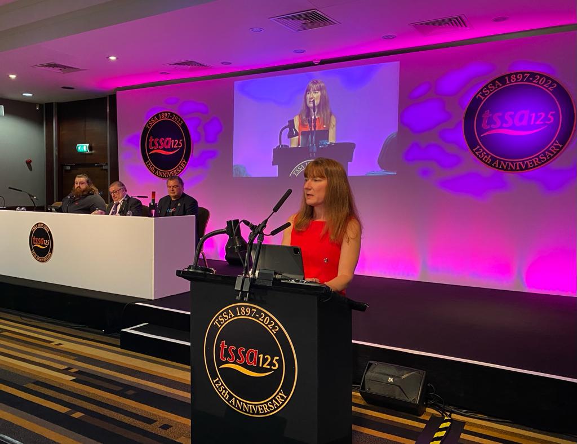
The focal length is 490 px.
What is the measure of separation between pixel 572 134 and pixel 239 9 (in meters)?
3.46

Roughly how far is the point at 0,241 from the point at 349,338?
4.64 metres

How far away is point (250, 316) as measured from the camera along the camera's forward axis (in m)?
1.80

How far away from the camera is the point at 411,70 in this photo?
5762 millimetres

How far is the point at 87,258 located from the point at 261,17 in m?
2.83

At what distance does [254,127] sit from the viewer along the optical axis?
22.9 ft

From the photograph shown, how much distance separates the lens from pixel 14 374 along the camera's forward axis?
3311 mm

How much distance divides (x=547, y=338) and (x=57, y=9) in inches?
232

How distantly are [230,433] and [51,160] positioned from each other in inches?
366

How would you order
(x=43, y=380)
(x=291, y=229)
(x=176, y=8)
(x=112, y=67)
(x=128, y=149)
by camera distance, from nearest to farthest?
1. (x=291, y=229)
2. (x=43, y=380)
3. (x=176, y=8)
4. (x=112, y=67)
5. (x=128, y=149)

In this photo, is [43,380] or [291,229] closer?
[291,229]

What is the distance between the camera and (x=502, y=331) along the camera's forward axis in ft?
11.8

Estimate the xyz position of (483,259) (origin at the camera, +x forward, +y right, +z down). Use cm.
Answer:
(541, 214, 41)

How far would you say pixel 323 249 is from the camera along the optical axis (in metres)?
2.43

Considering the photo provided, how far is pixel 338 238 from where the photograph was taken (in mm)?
2393

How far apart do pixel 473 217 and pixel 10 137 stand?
330 inches

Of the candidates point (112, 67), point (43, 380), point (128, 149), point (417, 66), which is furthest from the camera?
point (128, 149)

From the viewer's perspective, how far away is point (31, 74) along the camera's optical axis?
24.1ft

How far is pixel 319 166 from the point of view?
2406 mm

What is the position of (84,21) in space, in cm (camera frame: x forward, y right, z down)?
(537, -222, -219)

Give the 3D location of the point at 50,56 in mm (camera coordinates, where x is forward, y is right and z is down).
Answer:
(6332, -3056, -2123)

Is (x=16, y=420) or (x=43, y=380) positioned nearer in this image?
(x=16, y=420)

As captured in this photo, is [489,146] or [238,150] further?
[238,150]
